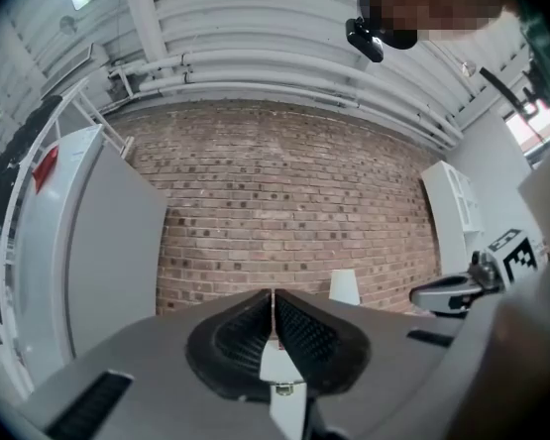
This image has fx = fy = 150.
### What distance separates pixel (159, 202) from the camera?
That's 64.2 centimeters.

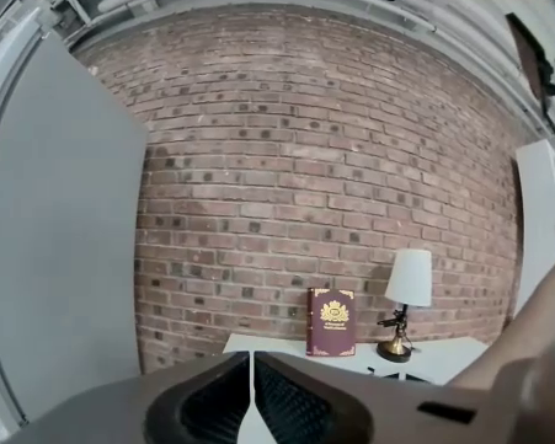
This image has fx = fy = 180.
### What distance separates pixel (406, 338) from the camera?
That's 62.4 centimeters.

